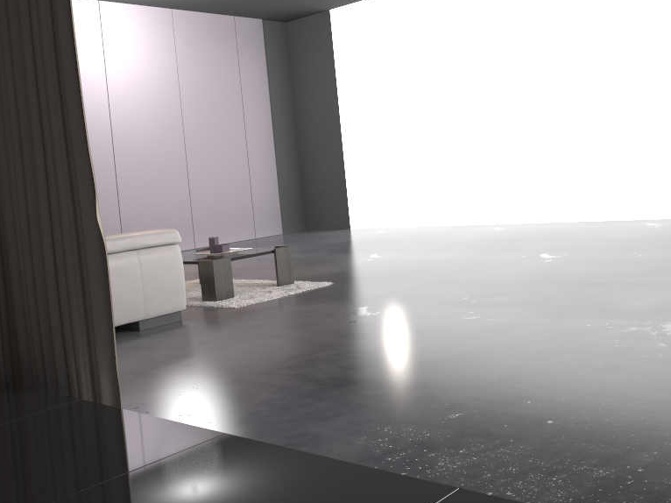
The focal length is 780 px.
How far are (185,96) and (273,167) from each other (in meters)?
1.68

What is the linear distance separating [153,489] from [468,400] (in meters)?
1.46

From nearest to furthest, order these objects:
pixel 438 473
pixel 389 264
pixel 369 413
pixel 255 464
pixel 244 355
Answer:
1. pixel 255 464
2. pixel 438 473
3. pixel 369 413
4. pixel 244 355
5. pixel 389 264

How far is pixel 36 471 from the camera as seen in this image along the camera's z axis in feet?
4.53

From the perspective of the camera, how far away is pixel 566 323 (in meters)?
3.46

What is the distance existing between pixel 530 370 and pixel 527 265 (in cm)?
269

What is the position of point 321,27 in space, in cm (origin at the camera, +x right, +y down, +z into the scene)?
(-19, -308, 1047)

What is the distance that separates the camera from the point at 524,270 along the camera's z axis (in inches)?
204

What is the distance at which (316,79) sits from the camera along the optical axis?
35.0 feet

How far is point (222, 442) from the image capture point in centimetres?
142

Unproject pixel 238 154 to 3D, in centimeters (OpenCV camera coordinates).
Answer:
(-128, -129, 1028)

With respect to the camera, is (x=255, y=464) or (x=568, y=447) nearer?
(x=255, y=464)

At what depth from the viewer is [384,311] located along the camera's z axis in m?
4.20

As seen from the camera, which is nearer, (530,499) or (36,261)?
(530,499)

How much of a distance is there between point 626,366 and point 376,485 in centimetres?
180

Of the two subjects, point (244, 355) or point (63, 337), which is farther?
point (244, 355)

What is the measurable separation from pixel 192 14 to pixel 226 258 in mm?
5613

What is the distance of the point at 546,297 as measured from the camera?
4.13 m

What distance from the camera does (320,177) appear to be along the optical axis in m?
10.9

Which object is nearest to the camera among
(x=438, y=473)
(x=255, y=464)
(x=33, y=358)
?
(x=255, y=464)

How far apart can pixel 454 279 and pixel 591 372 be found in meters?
2.42

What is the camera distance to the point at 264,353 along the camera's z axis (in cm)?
349

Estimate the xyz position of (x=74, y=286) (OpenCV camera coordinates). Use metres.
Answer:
(-0.69, 0.09, 2.09)
